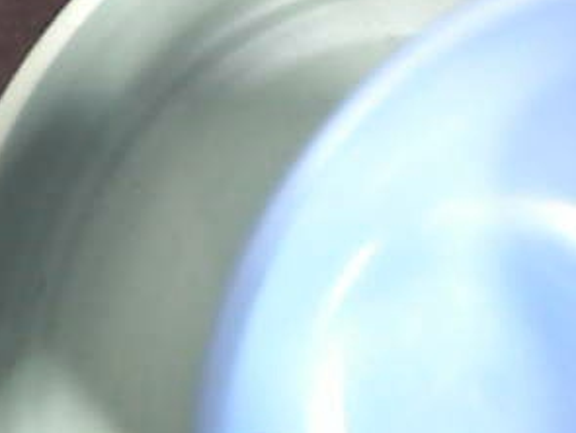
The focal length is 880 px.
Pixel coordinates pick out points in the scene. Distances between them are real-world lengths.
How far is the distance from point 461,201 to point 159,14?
0.06 m

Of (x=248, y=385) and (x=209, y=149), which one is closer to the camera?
(x=248, y=385)

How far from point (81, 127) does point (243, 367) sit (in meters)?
0.05

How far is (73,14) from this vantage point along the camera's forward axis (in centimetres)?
13.1

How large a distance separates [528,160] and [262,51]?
0.05 metres

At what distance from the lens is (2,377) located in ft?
0.44

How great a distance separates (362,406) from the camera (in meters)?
0.16

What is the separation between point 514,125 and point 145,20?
0.201 feet

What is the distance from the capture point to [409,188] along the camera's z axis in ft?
0.49

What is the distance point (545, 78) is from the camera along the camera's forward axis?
13.9 cm

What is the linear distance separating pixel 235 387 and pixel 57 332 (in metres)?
0.03

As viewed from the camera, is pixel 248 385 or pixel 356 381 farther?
pixel 356 381

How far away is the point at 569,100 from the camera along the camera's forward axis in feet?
0.47

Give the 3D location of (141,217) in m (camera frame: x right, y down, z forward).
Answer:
(-0.026, 0.000, 0.156)

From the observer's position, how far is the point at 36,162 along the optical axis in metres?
0.14

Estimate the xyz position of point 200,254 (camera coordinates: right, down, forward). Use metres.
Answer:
(-0.016, 0.007, 0.159)

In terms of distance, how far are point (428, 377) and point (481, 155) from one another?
4.1 centimetres

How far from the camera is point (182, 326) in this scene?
0.16 meters

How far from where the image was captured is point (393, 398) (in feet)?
0.52

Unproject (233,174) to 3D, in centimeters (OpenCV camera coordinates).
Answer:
(-1.0, -0.8, 16.3)
